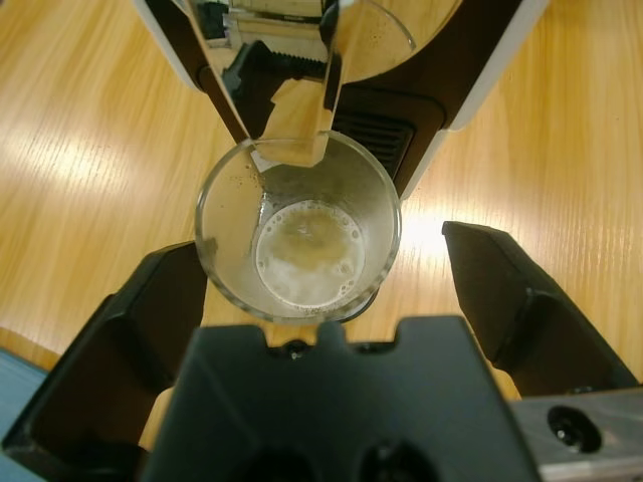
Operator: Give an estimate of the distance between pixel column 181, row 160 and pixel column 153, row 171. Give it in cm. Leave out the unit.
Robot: 2.3
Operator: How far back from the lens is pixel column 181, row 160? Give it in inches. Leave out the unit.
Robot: 8.9
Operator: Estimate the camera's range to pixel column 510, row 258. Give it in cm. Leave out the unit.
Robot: 8.4
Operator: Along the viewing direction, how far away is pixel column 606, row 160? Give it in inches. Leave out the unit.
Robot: 8.7
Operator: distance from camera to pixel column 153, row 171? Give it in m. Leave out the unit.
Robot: 0.226
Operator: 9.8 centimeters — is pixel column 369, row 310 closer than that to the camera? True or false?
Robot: false
